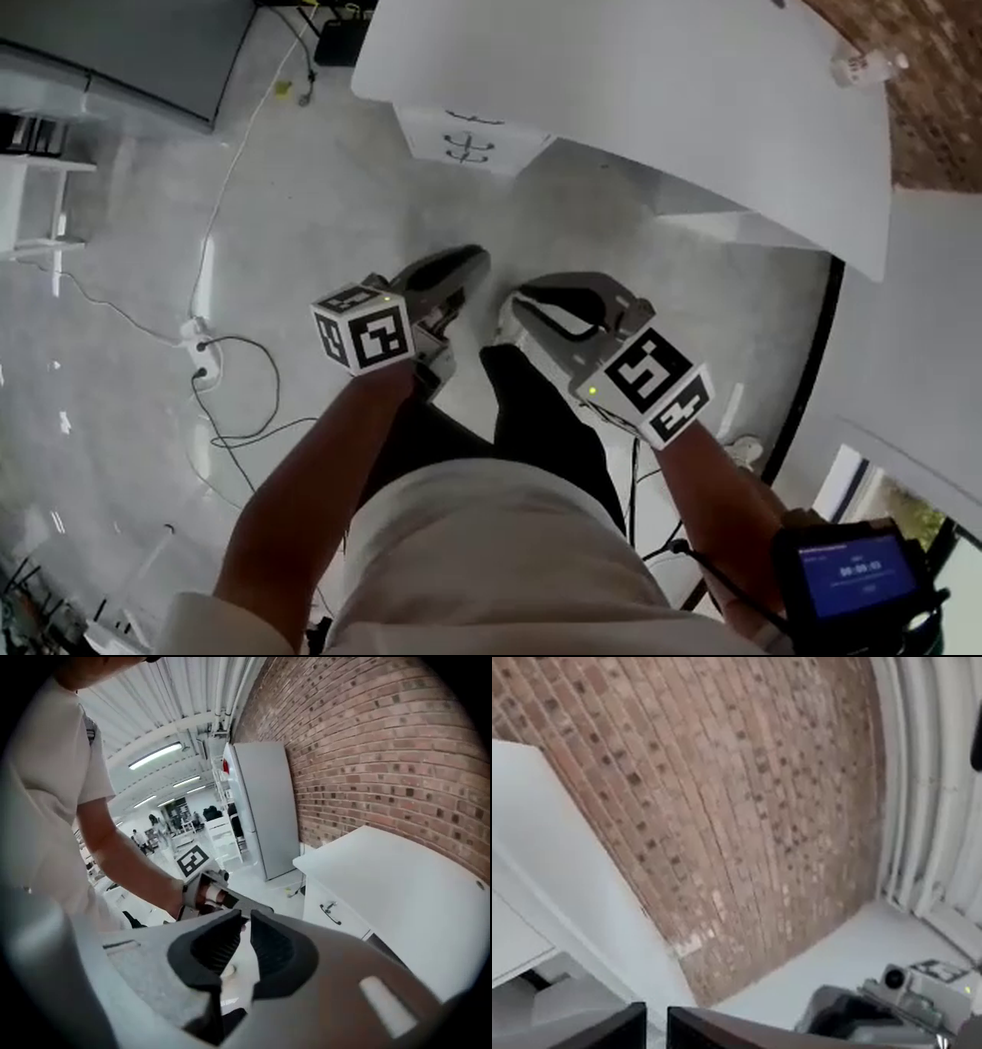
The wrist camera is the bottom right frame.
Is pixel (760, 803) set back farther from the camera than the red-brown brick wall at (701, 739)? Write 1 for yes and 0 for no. 1
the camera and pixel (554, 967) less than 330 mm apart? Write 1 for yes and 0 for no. 0
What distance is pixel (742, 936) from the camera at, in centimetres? 144.2 cm, roughly.
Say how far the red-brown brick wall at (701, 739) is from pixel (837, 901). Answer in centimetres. Looks like 158.0 cm.
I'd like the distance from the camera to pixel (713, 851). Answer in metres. Roughly 1.100 m from the viewpoint.
